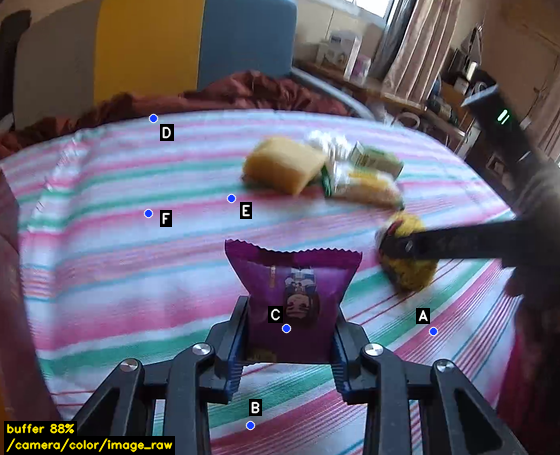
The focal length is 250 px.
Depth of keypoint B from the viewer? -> 9.7 cm
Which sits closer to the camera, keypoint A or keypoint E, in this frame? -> Keypoint A
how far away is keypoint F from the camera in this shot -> 18.9 cm
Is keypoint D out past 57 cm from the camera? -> Nope
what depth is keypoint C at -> 8.7 cm
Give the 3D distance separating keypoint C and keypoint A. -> 15.3 cm
